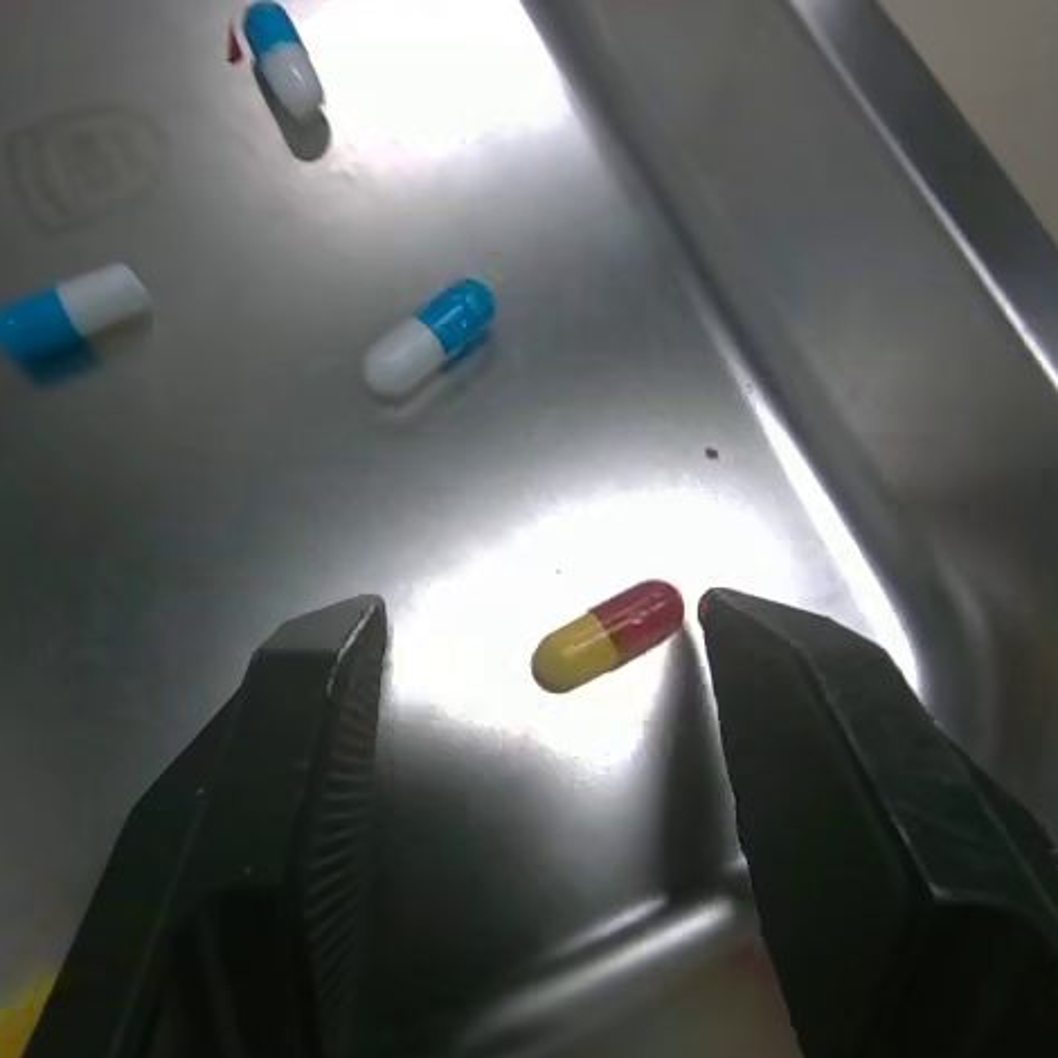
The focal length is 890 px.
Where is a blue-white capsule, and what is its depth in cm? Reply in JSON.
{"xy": [428, 343], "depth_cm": 11.3}
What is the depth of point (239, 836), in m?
0.060
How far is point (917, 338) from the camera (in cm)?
10.3
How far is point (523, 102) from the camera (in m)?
0.127
